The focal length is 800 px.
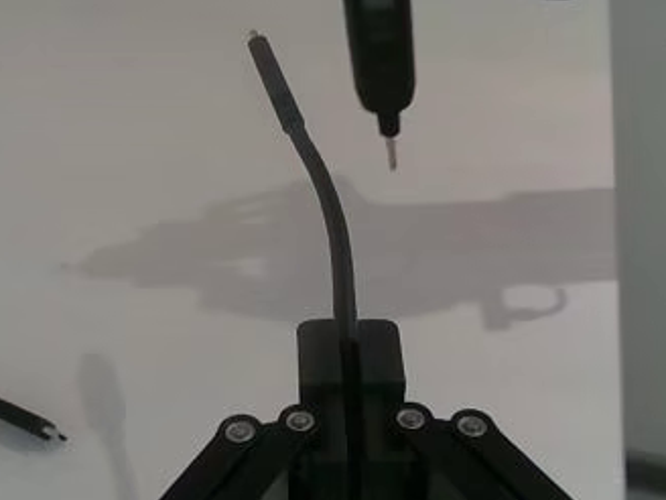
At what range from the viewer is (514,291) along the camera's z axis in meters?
0.343

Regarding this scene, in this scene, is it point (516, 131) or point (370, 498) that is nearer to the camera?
point (370, 498)

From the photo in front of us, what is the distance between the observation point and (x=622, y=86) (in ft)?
2.667

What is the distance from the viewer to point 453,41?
50.2cm

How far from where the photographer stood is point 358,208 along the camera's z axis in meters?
0.380

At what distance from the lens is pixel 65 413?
11.42 inches

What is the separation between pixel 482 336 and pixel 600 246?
0.081 meters

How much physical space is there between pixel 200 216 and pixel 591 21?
0.303 metres

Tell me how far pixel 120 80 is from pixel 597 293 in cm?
29.4

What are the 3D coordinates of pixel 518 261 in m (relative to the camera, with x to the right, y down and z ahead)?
(0.082, 0.005, 0.356)

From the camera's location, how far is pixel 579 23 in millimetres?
519

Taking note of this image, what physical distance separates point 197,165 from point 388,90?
0.132m

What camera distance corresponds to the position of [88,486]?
0.880 feet

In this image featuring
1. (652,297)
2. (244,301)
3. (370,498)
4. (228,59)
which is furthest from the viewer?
(652,297)

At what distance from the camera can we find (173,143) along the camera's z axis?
419 millimetres

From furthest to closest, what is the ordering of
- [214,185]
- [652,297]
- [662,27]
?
1. [652,297]
2. [662,27]
3. [214,185]

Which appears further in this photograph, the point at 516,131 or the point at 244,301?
the point at 516,131

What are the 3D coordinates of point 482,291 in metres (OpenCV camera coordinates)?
(0.063, 0.018, 0.342)

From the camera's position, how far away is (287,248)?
0.359 metres

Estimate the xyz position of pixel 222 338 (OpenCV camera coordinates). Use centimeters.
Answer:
(-4.4, 3.5, 31.9)

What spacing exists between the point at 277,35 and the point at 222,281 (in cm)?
22.4

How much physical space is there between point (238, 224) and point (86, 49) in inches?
7.94

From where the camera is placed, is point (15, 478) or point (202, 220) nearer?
point (15, 478)
